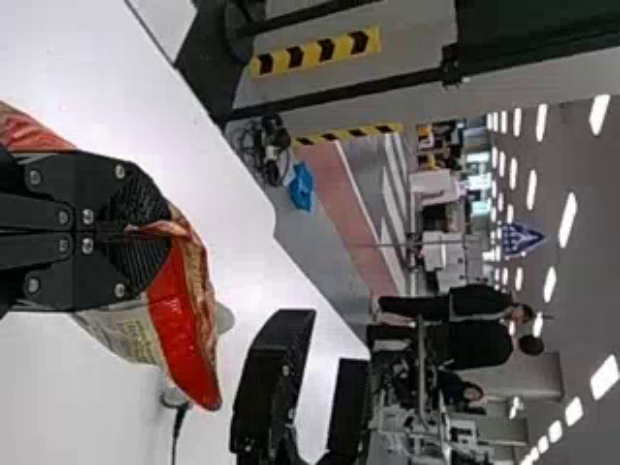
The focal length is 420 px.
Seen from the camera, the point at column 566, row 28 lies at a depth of 4.5 ft.
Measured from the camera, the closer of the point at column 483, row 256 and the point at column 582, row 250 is the point at column 582, row 250.
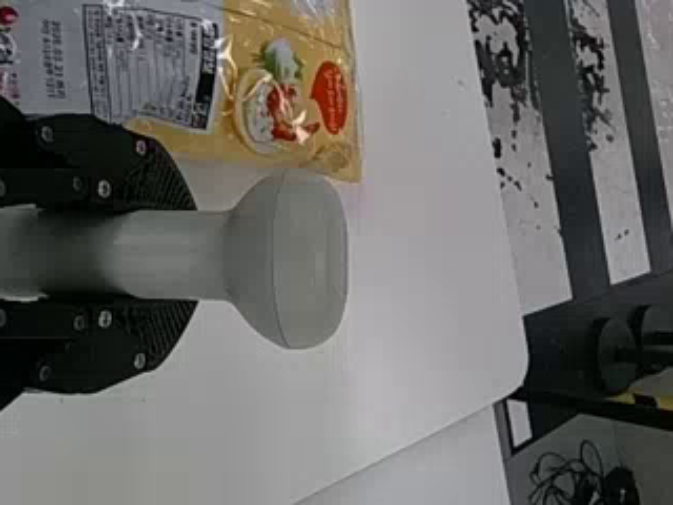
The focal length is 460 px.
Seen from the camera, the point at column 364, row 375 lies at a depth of 1.2 ft.
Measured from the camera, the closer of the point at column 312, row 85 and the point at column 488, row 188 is the point at column 312, row 85.
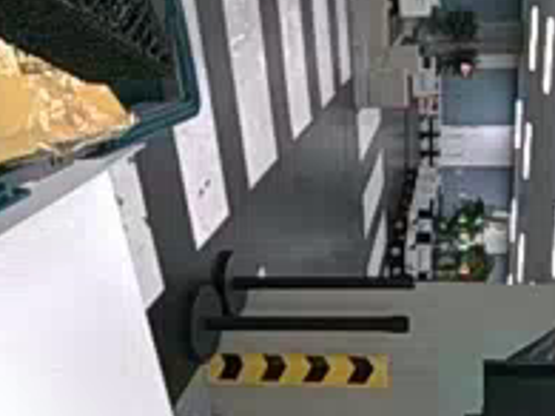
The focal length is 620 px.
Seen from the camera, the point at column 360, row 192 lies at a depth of 22.5 ft.
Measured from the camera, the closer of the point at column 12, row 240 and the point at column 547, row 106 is the point at column 12, row 240.
